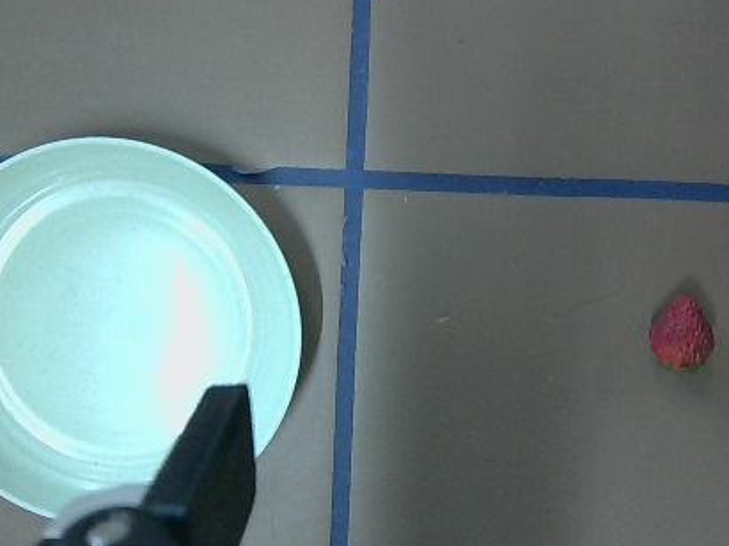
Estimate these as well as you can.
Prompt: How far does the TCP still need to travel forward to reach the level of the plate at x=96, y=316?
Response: about 26.3 centimeters

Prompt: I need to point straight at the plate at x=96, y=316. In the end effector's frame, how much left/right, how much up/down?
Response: 19.9 centimeters left, 8.0 centimeters down

